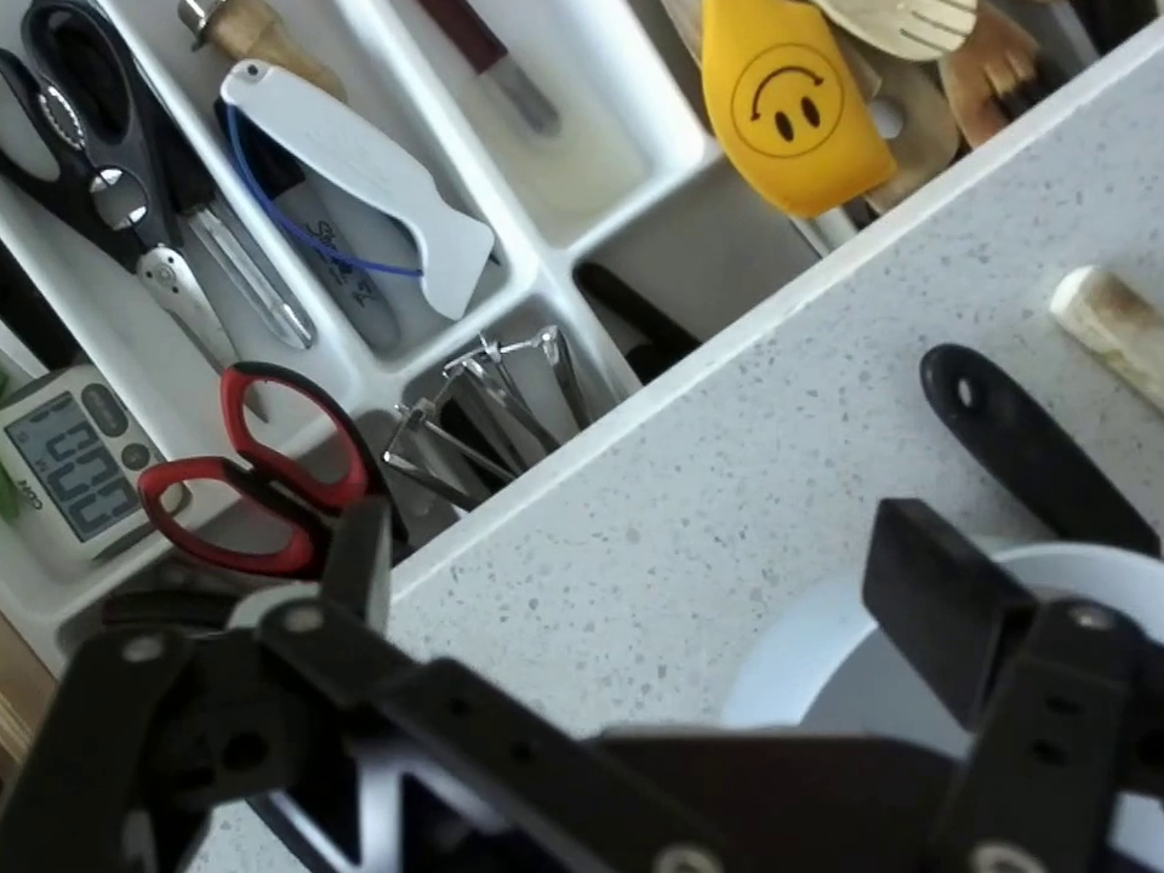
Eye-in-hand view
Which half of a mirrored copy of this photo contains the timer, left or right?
Right.
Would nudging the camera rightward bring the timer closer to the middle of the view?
No.
